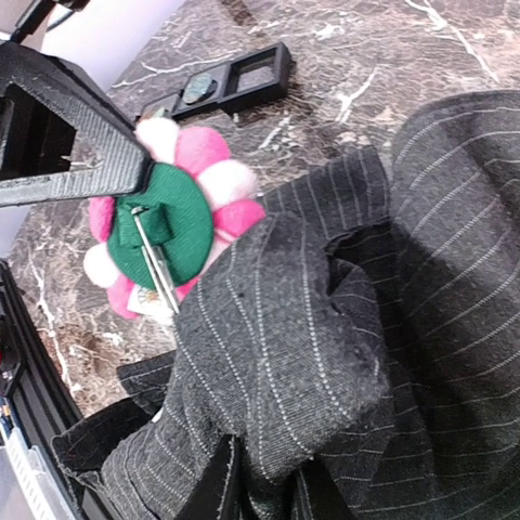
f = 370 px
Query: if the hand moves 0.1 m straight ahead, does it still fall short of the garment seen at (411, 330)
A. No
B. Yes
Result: A.
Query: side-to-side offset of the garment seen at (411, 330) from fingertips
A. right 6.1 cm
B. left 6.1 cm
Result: A.
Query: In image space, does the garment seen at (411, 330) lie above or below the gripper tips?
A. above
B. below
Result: A.
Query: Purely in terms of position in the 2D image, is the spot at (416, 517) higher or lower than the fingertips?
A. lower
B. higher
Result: A.
